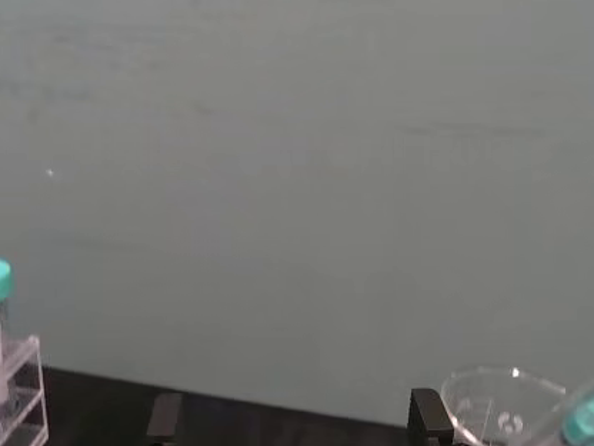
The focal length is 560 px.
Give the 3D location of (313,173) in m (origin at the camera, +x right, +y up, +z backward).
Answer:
(0.017, 0.055, -0.625)

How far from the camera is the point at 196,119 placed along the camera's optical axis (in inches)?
24.21

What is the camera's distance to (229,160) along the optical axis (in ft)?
2.063

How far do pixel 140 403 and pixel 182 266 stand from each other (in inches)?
12.19

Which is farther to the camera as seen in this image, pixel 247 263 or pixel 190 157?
pixel 247 263

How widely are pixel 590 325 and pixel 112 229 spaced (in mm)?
568

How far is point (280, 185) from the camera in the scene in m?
0.634

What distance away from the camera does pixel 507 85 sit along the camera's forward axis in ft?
1.891

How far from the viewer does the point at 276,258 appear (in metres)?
0.667

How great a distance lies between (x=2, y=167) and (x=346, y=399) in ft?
1.701

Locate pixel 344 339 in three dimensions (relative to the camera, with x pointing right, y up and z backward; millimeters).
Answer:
(57, -142, -699)

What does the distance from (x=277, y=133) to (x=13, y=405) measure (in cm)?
38.8

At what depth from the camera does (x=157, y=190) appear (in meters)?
0.650

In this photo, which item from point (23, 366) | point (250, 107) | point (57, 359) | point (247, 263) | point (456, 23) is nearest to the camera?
point (23, 366)

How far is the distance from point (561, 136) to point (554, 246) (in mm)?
122

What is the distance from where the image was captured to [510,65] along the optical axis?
0.569 m

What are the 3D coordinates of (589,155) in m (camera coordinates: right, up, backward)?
(0.299, 0.070, -0.596)

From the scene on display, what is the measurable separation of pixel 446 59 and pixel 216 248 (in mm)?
328

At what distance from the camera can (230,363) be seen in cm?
72.9

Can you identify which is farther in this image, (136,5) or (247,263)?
(247,263)

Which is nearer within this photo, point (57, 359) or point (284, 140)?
point (284, 140)

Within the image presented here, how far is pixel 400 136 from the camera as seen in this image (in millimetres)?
603

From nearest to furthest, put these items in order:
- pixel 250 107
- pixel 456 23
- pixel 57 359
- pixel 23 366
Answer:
pixel 23 366 < pixel 456 23 < pixel 250 107 < pixel 57 359
